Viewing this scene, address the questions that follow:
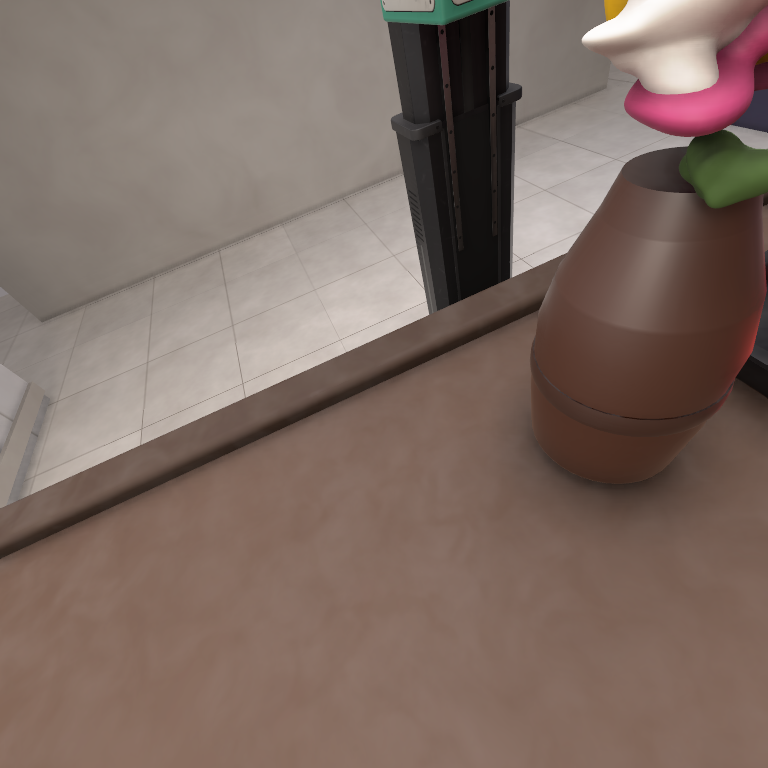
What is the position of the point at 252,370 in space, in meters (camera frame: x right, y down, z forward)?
(-0.572, -0.059, 1.689)

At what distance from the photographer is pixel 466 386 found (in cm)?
37.5

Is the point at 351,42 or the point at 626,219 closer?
the point at 626,219

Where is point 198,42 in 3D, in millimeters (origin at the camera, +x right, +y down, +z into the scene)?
(-914, -1682, 1913)

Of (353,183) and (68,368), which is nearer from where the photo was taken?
(68,368)

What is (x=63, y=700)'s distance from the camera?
27.7 centimetres

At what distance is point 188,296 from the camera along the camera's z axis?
2252 millimetres

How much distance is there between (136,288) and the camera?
2.478m

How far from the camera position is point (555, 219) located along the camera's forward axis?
6.228 feet

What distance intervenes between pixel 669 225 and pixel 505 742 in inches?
10.74

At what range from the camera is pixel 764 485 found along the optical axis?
0.263 m

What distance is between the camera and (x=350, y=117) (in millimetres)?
2357

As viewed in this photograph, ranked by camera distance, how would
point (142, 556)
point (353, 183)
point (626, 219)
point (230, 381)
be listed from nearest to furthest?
point (626, 219) → point (142, 556) → point (230, 381) → point (353, 183)

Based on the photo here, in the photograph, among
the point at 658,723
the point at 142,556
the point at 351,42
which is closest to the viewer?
the point at 658,723

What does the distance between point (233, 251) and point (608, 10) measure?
8.786 feet

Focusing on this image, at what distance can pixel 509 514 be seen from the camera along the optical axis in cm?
28.9

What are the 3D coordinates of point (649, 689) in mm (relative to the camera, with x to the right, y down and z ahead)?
(145, 167, 212)

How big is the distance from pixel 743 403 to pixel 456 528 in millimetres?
244

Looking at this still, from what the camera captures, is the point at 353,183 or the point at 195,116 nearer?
the point at 195,116

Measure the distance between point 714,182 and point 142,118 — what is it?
105.27 inches

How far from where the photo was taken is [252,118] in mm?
2186

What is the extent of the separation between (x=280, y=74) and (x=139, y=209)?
1103 mm

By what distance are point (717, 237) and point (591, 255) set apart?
0.158ft
